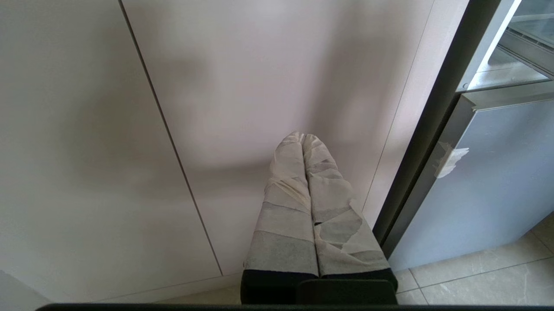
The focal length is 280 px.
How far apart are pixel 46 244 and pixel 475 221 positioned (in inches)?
47.22

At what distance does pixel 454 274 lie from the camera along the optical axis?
111.9cm

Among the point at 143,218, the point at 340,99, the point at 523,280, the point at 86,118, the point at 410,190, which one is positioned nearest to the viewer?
the point at 86,118

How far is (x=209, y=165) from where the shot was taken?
597 millimetres

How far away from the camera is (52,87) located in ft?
1.368

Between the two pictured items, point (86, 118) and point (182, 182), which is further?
point (182, 182)

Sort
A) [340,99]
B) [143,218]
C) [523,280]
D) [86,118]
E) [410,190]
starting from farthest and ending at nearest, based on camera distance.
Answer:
1. [523,280]
2. [410,190]
3. [143,218]
4. [340,99]
5. [86,118]

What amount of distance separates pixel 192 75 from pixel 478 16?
497 millimetres

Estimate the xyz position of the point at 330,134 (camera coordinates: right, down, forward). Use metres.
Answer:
(0.116, -0.048, 0.612)

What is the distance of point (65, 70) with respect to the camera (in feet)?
1.324

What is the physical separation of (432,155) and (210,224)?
0.578 metres

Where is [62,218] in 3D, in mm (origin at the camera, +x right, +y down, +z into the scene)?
(-458, 133, 612)

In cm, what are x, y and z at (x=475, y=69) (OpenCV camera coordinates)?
(38.5, -17.0, 55.2)

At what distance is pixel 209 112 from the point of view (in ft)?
1.656

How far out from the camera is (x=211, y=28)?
40.8cm

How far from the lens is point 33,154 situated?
0.486 m

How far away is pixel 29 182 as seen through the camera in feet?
1.725

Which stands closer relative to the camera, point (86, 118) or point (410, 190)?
point (86, 118)

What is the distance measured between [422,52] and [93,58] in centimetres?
53.8

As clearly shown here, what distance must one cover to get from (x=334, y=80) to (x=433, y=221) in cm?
58.5

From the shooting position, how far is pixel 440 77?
595 millimetres

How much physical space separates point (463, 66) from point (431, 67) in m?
0.061
